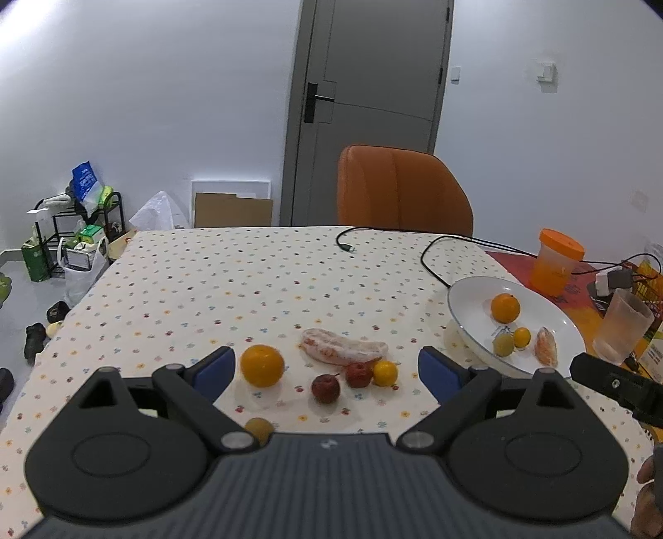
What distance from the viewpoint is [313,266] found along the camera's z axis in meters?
0.461

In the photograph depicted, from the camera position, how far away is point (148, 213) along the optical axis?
1.408m

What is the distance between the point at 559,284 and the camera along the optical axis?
0.470m

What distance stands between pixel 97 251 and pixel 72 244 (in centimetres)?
21.7

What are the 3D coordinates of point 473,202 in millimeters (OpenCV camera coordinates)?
(723, -378, 1393)

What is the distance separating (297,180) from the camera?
1.697 m

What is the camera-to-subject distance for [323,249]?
52.1cm

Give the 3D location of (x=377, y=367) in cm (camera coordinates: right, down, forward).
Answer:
(4.5, 8.3, 27.4)

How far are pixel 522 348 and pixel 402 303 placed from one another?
0.175 meters

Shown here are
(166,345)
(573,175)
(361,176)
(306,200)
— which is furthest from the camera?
(306,200)

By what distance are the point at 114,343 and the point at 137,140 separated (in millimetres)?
1650

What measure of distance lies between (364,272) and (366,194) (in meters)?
0.283

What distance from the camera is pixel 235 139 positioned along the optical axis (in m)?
1.523

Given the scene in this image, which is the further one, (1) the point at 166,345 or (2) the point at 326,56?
(2) the point at 326,56

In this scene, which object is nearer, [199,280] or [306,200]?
[199,280]

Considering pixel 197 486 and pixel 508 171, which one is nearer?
pixel 197 486

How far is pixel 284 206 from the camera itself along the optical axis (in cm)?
176.0

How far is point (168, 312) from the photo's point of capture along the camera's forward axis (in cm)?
32.8

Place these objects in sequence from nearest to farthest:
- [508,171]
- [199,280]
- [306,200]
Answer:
[199,280] → [508,171] → [306,200]

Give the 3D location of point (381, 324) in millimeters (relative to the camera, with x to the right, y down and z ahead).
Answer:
(62, 55, 357)

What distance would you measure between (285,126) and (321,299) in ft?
4.766

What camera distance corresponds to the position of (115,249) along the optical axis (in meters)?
1.428

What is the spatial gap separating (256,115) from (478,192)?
4.011ft
